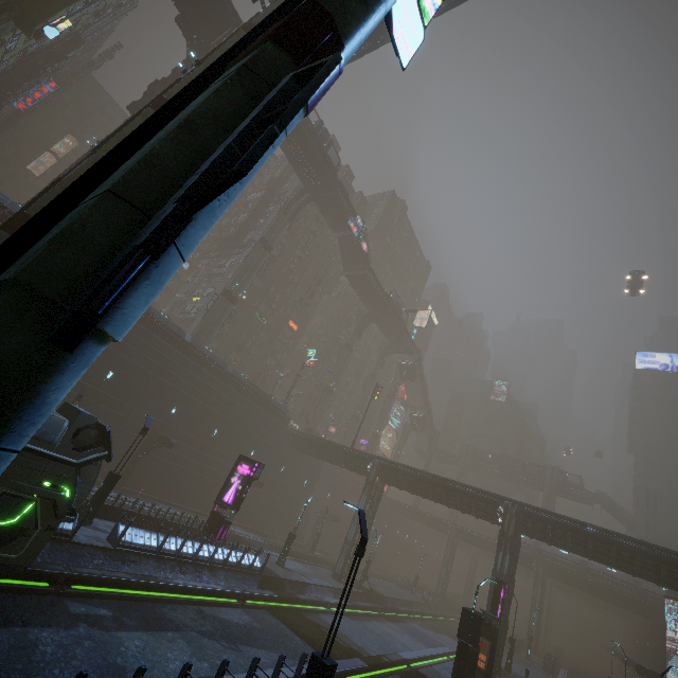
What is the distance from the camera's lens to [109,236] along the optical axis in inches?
97.8

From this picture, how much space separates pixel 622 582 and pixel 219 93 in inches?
2742

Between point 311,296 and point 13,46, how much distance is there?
151 ft

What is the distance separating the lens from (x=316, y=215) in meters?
60.0

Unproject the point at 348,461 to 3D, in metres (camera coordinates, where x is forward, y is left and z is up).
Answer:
(39.19, -1.04, -14.14)

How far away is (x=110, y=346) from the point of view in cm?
2777

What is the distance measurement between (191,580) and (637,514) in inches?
3474

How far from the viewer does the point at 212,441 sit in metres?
35.7

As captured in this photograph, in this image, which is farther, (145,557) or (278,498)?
(278,498)

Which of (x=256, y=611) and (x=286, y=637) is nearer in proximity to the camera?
(x=286, y=637)

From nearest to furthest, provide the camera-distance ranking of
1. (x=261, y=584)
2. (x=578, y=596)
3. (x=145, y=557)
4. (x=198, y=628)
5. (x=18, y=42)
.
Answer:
(x=198, y=628) < (x=145, y=557) < (x=261, y=584) < (x=18, y=42) < (x=578, y=596)

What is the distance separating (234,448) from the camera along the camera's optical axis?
38.0 metres

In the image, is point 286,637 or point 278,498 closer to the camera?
point 286,637

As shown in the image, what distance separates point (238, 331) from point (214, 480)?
21.2 metres

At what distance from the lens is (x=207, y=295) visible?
48125mm

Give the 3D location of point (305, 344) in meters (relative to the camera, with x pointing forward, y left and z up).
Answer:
(67.88, 6.68, -1.17)

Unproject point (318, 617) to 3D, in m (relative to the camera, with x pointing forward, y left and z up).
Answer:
(23.58, 1.44, -19.34)

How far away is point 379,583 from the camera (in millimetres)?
45031

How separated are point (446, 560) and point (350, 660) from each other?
50885 mm

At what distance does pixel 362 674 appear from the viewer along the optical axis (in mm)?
17172

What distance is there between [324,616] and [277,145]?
3033 centimetres

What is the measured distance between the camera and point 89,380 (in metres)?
26.8

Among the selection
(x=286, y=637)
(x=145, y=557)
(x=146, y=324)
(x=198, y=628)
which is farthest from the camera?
(x=146, y=324)
